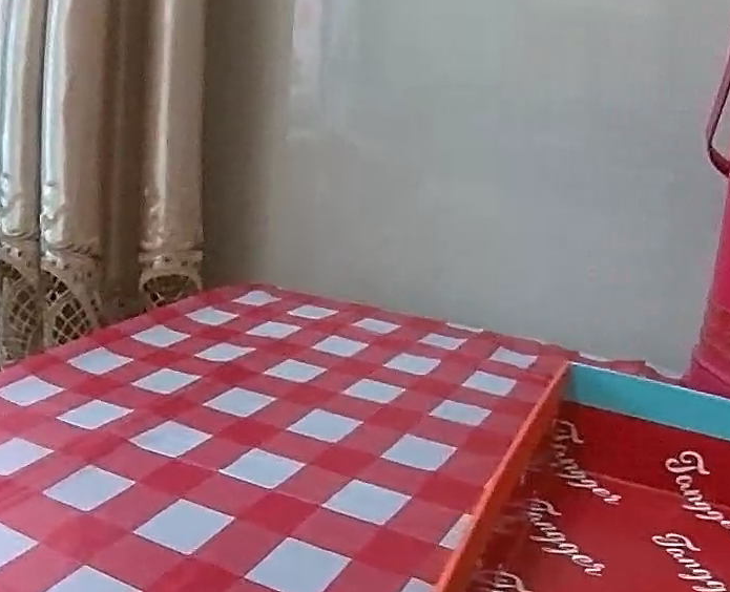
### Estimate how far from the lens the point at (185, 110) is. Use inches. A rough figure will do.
It's about 27 inches away.

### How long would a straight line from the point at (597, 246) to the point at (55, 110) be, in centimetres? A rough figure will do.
About 46 centimetres apart.

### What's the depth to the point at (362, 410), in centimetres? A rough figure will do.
I'd estimate 45 centimetres.

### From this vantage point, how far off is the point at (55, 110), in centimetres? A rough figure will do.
Looks like 63 centimetres.

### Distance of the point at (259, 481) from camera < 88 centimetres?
Yes.

